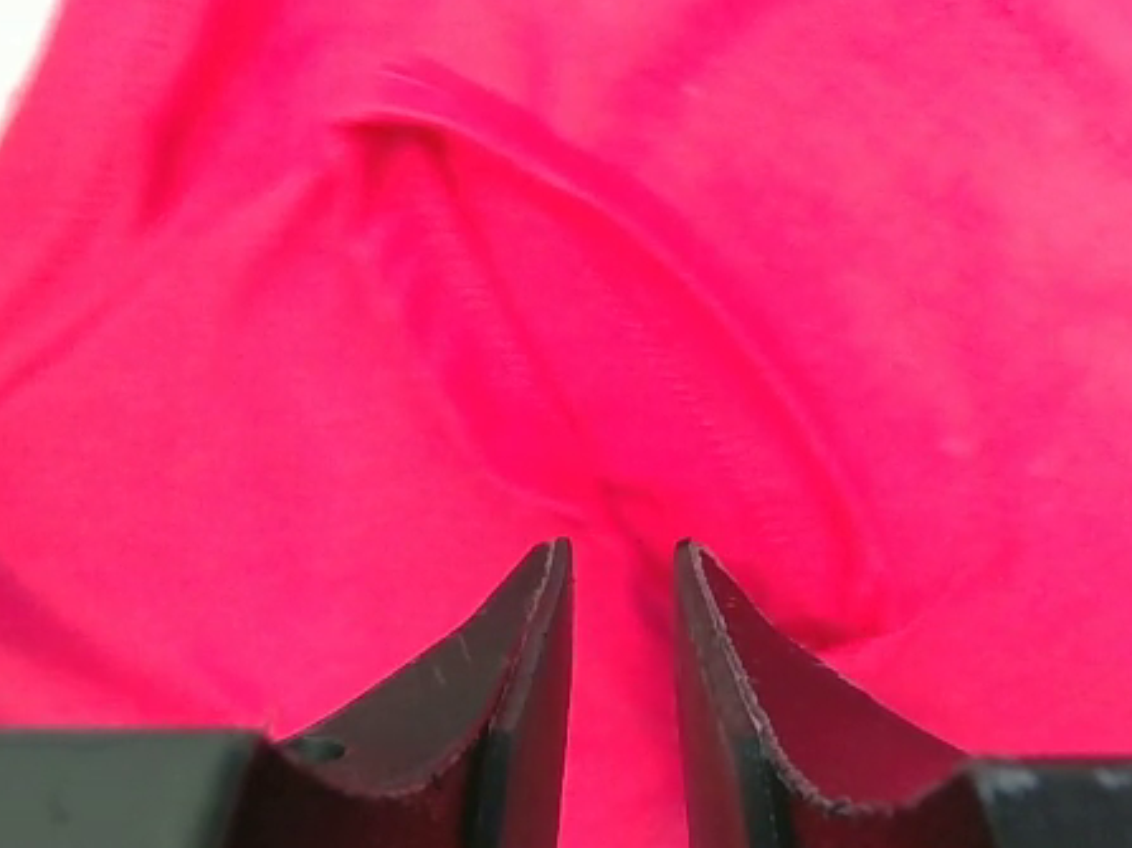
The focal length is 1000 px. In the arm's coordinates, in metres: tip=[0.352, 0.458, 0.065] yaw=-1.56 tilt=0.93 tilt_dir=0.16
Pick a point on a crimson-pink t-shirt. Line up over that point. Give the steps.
Crimson-pink t-shirt: pixel (897, 218)
Where the gripper would land: (664, 553)
Offset right in the image ~ 0.044 m
Offset up in the image ~ 0.063 m
Image right, in the arm's axes = (cos(yaw), sin(yaw)) = (cos(-1.56), sin(-1.56)) = (0.011, -1.000)
Image up, in the arm's axes = (-sin(yaw), cos(yaw)) = (1.000, 0.011)
Move = offset right * image right + offset up * image up = 0.044 * (0.011, -1.000) + 0.063 * (1.000, 0.011) = (0.063, -0.043) m
Goal = tip + move = (0.352, 0.458) + (0.063, -0.043) = (0.415, 0.415) m
Distance to move = sqrt(0.063**2 + (-0.043)**2) = 0.076 m
Lined up already (within 0.02 m)? 0.076 >= 0.02, so no
